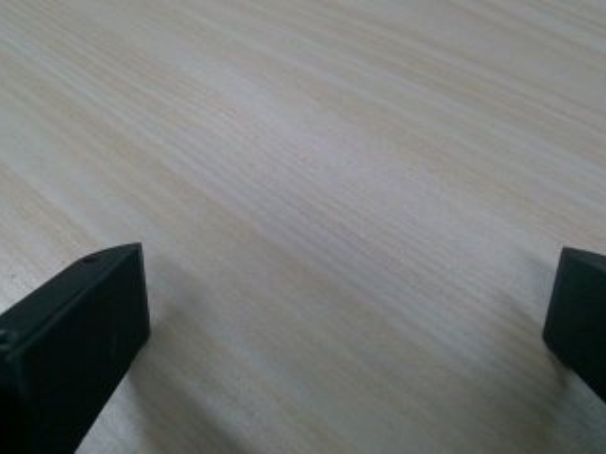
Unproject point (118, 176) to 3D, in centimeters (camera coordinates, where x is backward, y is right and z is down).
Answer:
(-11.7, -5.2, -1.4)

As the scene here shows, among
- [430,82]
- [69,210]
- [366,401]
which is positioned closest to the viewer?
[366,401]

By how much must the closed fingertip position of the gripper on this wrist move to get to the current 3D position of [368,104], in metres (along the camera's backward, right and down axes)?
(-0.016, 0.011, -0.045)

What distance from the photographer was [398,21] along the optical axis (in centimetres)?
14.7

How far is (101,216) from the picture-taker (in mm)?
111

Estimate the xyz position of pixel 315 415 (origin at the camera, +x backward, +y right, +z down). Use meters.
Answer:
(-0.089, 0.003, 0.041)

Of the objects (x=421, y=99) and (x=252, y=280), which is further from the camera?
(x=421, y=99)

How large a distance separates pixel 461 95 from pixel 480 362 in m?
0.082

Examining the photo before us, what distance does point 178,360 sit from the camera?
0.094 m

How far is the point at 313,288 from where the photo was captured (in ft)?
0.334

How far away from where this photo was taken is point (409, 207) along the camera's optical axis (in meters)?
0.112

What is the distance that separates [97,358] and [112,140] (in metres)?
0.078

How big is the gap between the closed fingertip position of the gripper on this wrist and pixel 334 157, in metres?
0.027

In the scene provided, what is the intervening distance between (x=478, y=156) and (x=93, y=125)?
116 millimetres

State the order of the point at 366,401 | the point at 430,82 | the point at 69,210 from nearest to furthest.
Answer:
the point at 366,401 < the point at 69,210 < the point at 430,82

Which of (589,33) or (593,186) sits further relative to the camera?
(589,33)

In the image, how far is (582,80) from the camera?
0.437 feet

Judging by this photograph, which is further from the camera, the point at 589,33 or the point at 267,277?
the point at 589,33

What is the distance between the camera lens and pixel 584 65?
0.448ft

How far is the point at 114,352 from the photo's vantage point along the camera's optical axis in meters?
0.070

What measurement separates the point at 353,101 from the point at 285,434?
9.6 centimetres

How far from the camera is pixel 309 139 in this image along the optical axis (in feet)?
0.402

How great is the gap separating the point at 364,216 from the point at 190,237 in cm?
4.6

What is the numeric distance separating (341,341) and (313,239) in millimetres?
27

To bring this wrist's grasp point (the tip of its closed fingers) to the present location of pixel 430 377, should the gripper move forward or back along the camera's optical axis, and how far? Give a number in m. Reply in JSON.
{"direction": "back", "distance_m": 0.020}

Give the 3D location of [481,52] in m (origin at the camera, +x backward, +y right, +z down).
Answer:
(-0.139, 0.061, -0.060)

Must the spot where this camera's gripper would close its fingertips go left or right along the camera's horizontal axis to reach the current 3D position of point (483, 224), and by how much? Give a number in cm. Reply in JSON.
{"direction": "right", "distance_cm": 3.9}
